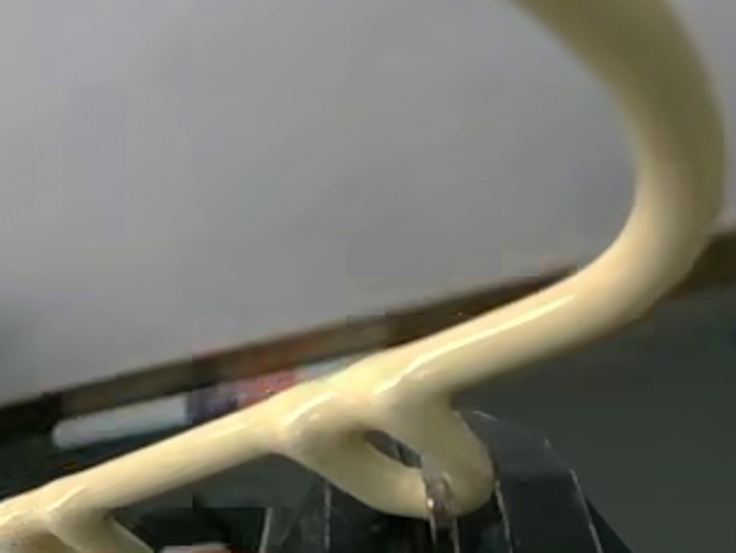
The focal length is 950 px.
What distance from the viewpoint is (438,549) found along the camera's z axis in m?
0.07

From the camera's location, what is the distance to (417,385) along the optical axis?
74mm

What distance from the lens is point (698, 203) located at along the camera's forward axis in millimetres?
72

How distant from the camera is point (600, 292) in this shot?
0.07m

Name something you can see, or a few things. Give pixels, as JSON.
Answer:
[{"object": "wire", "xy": [636, 44]}]

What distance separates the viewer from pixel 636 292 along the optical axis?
7.0cm

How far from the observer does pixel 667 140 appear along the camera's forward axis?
0.235 feet

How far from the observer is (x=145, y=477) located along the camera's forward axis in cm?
8.7
